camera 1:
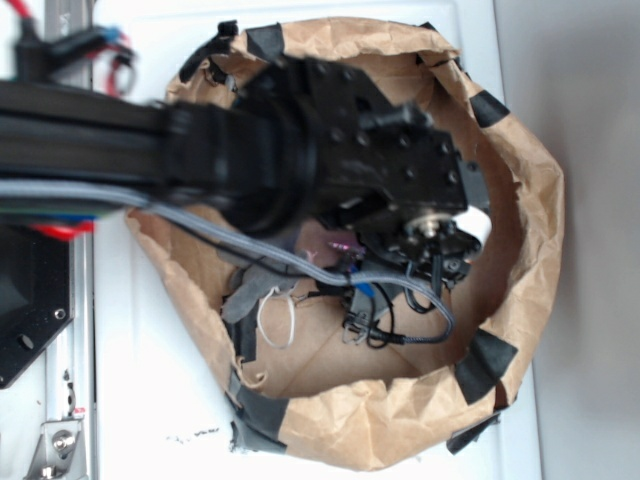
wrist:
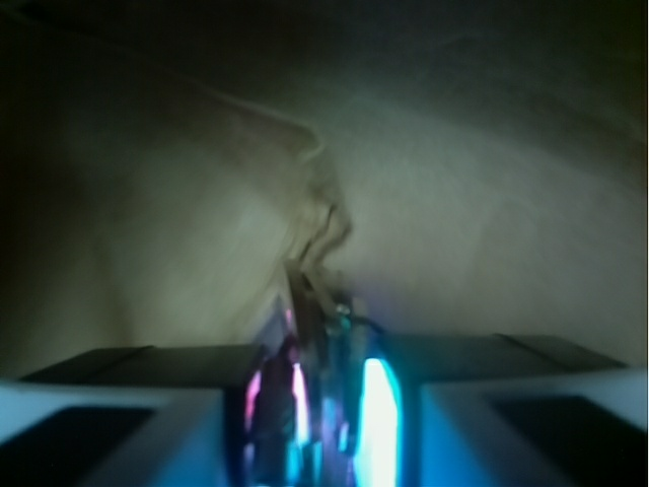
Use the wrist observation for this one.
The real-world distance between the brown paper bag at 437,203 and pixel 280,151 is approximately 3.8 centimeters.
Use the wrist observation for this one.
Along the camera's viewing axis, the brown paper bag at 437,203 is 7.3 centimeters out.
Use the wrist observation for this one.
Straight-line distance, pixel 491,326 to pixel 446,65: 5.6 centimeters.
